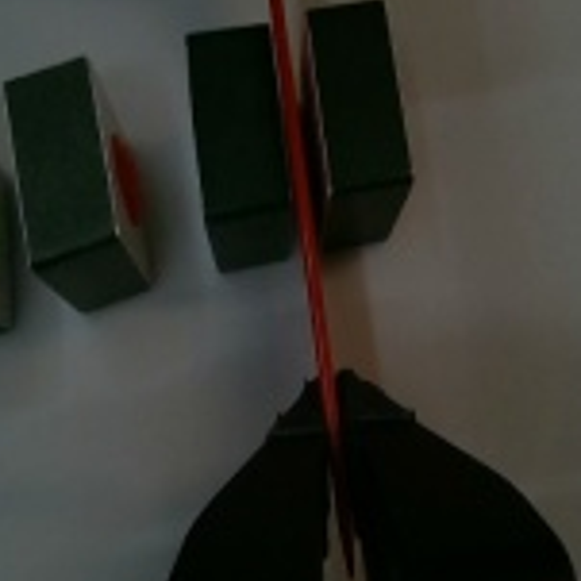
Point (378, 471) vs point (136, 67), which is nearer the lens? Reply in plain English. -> Between point (378, 471) and point (136, 67), the one closer to the camera is point (378, 471).
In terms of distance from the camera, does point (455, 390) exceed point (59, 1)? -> no
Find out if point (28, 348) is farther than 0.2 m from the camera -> no
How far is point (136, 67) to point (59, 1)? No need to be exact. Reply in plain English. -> As the crow flies, point (136, 67) to point (59, 1) is 0.03 m.
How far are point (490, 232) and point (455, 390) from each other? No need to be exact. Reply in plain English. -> The distance from point (490, 232) to point (455, 390) is 0.03 m.
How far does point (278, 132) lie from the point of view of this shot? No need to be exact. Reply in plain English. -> Judging by eye, point (278, 132) is 0.13 m from the camera.
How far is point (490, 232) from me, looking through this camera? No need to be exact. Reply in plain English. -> Measured from the camera, point (490, 232) is 0.16 m away.
